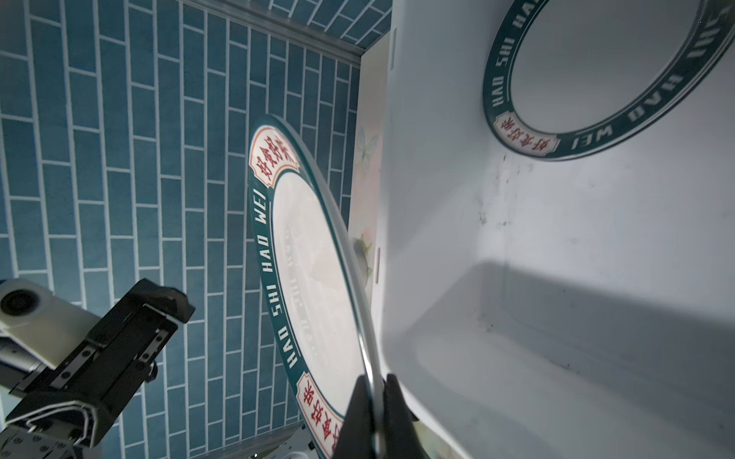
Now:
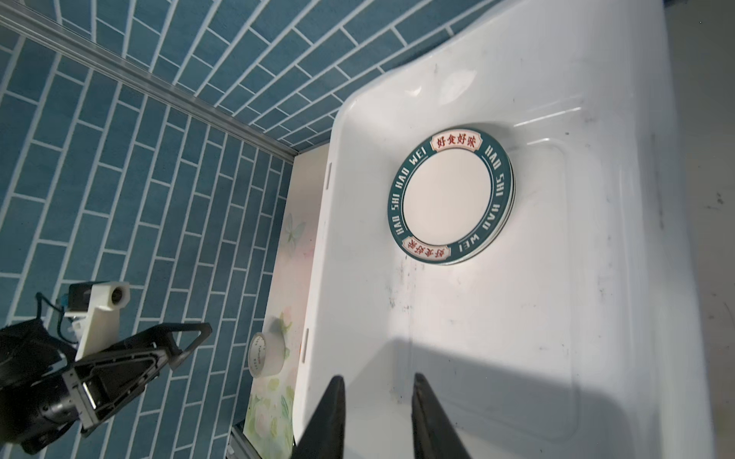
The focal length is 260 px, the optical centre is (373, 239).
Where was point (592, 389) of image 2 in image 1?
out of view
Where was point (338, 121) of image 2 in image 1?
out of view
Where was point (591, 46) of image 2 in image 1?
out of view
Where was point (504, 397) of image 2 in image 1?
[656, 346]
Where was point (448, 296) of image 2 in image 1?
[570, 206]
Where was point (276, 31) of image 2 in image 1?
out of view
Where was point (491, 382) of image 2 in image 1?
[634, 324]
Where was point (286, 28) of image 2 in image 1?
out of view
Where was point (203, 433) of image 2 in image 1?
hidden
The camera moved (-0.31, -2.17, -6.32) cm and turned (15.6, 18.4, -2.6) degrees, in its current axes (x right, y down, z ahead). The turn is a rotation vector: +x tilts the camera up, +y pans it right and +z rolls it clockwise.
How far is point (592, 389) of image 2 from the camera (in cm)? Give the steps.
Match in image 1: out of view, so can't triangulate
Depth by eye: about 24.6 cm
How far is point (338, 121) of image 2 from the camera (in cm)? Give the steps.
Match in image 1: out of view, so can't triangulate
Depth by eye: about 36.3 cm
